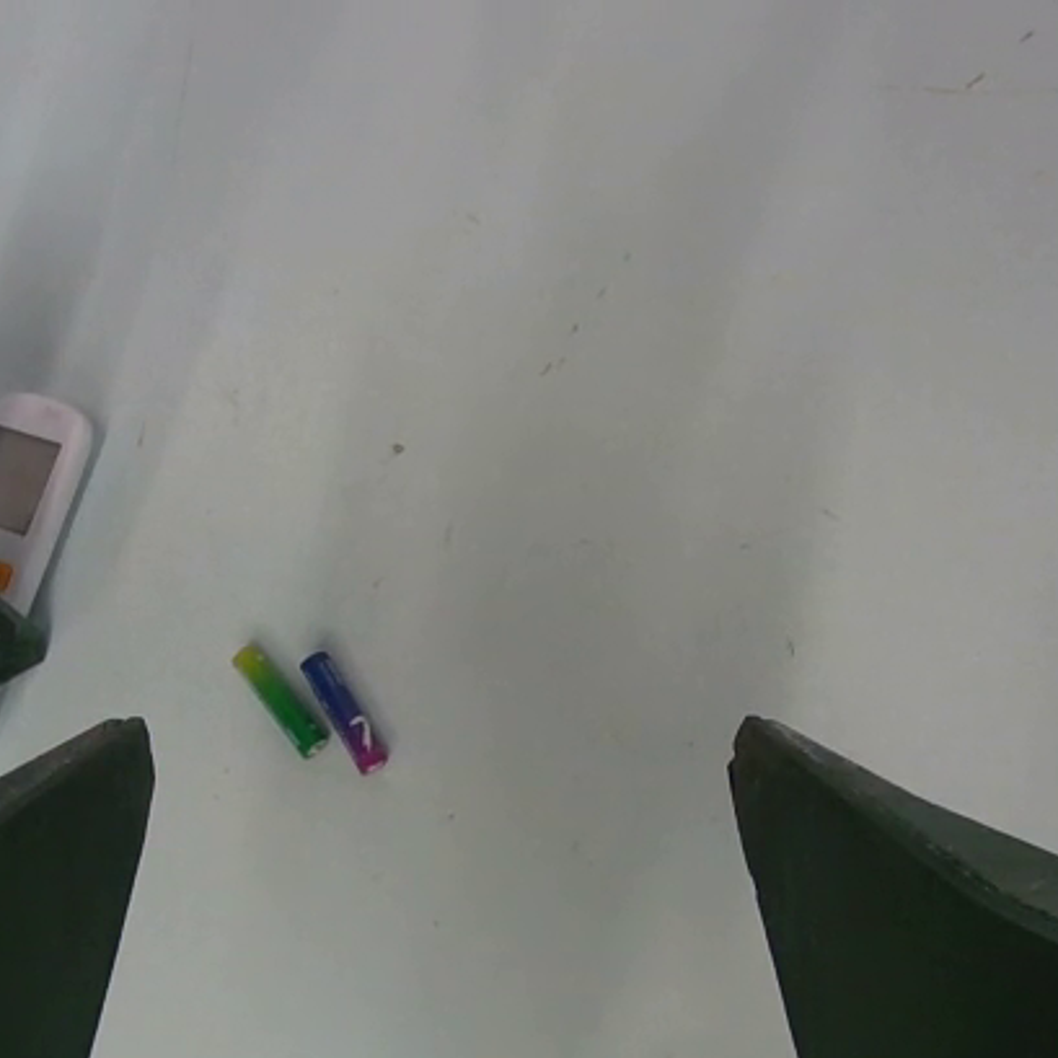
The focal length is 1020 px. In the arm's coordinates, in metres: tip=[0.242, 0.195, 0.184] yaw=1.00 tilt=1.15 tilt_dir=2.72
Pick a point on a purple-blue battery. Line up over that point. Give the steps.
Purple-blue battery: at (340, 704)
Going straight down, the gripper lands at: (628, 808)
Gap right in the picture ~ -0.090 m
Gap up in the picture ~ 0.035 m
Picture right, in the arm's axes = (cos(yaw), sin(yaw)) = (cos(1.00), sin(1.00)) = (0.540, 0.841)
Picture up, in the arm's axes = (-sin(yaw), cos(yaw)) = (-0.841, 0.540)
Move = gap right * picture right + gap up * picture up = -0.090 * (0.540, 0.841) + 0.035 * (-0.841, 0.540) = (-0.078, -0.057) m
Target = tip + move = (0.242, 0.195) + (-0.078, -0.057) = (0.164, 0.138) m
Distance to move = sqrt((-0.078)**2 + (-0.057)**2) = 0.097 m
Lined up to begin with (within 0.02 m)? 0.097 >= 0.02, so no
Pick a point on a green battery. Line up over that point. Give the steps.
Green battery: at (270, 686)
Going straight down, the gripper lands at: (628, 808)
Gap right in the picture ~ -0.115 m
Gap up in the picture ~ 0.042 m
Picture right, in the arm's axes = (cos(yaw), sin(yaw)) = (cos(1.00), sin(1.00)) = (0.540, 0.841)
Picture up, in the arm's axes = (-sin(yaw), cos(yaw)) = (-0.841, 0.540)
Move = gap right * picture right + gap up * picture up = -0.115 * (0.540, 0.841) + 0.042 * (-0.841, 0.540) = (-0.097, -0.074) m
Target = tip + move = (0.242, 0.195) + (-0.097, -0.074) = (0.145, 0.121) m
Distance to move = sqrt((-0.097)**2 + (-0.074)**2) = 0.122 m
Lined up to begin with (within 0.02 m)? 0.122 >= 0.02, so no
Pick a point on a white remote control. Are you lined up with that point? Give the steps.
White remote control: at (16, 497)
Going straight down, the gripper lands at: (628, 808)
Gap right in the picture ~ -0.212 m
Gap up in the picture ~ 0.115 m
Picture right, in the arm's axes = (cos(yaw), sin(yaw)) = (cos(1.00), sin(1.00)) = (0.540, 0.841)
Picture up, in the arm's axes = (-sin(yaw), cos(yaw)) = (-0.841, 0.540)
Move = gap right * picture right + gap up * picture up = -0.212 * (0.540, 0.841) + 0.115 * (-0.841, 0.540) = (-0.211, -0.116) m
Target = tip + move = (0.242, 0.195) + (-0.211, -0.116) = (0.031, 0.079) m
Distance to move = sqrt((-0.211)**2 + (-0.116)**2) = 0.241 m
Lined up (within 0.02 m)? 0.241 >= 0.02, so no
